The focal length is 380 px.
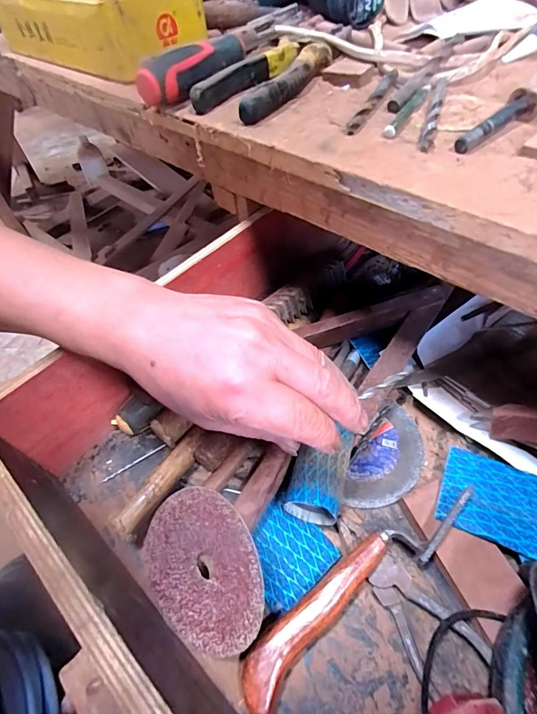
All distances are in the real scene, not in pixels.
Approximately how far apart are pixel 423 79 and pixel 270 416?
28.1 cm

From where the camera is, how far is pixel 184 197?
1.183 metres

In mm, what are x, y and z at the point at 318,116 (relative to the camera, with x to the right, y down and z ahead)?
(36, -177, 277)

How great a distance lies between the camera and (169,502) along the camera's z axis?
0.854 ft

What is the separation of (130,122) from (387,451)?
0.394m

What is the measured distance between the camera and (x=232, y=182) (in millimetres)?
336

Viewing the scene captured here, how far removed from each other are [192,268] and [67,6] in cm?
25.6

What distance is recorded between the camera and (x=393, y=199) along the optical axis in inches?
8.71

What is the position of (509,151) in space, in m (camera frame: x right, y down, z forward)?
(0.145, -0.124, 0.227)

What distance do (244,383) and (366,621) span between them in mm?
183

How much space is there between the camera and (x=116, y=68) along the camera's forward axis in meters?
0.340

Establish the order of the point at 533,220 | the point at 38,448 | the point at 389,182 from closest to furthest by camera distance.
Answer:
1. the point at 533,220
2. the point at 389,182
3. the point at 38,448

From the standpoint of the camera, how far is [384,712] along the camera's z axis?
0.731 feet

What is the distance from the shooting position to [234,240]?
34.2 cm

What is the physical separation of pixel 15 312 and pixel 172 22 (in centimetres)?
30.8

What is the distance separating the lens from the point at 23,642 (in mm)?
358

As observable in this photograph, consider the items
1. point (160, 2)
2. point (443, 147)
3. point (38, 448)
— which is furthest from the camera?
point (160, 2)

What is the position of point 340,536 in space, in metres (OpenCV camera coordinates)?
(0.052, 0.130, 0.279)

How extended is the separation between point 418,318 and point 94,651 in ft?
1.051

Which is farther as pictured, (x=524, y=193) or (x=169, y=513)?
(x=169, y=513)

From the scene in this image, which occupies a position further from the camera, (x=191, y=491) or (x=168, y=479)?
(x=168, y=479)

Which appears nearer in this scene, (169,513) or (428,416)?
(169,513)

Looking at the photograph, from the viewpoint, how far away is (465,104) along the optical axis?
275 mm
